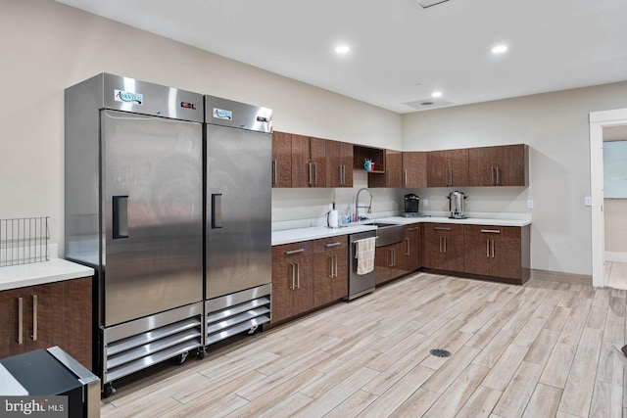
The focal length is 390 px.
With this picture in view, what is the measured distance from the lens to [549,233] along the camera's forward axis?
5523mm

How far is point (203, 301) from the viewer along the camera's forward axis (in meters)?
3.03

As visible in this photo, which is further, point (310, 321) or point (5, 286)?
point (310, 321)

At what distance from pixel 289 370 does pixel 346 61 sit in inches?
120

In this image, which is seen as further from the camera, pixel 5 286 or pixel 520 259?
pixel 520 259

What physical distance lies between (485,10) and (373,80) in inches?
76.3

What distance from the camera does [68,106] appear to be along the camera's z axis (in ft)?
9.16

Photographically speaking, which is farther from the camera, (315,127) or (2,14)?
(315,127)

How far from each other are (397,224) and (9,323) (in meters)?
4.46

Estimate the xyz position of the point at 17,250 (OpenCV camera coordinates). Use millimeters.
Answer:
(-1988, 276, 2613)

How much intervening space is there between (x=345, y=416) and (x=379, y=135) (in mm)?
4785

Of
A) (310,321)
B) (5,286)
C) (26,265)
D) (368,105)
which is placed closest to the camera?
(5,286)

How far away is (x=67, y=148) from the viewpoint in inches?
110

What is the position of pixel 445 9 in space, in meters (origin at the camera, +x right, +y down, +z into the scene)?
(1.00, -1.51, 2.95)

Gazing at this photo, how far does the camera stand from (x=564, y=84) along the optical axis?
5.07 m

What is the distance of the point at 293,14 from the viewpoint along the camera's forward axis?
3027 millimetres

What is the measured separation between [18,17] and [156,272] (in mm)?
1949

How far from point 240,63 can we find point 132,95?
1773 millimetres

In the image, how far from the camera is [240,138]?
3238mm

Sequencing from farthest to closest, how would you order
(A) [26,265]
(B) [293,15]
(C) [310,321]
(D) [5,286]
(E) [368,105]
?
(E) [368,105] > (C) [310,321] > (B) [293,15] > (A) [26,265] > (D) [5,286]

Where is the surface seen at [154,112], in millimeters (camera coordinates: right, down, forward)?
(-1093, -666, 2676)

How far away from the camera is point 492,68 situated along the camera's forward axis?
436 centimetres

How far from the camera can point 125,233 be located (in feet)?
8.36
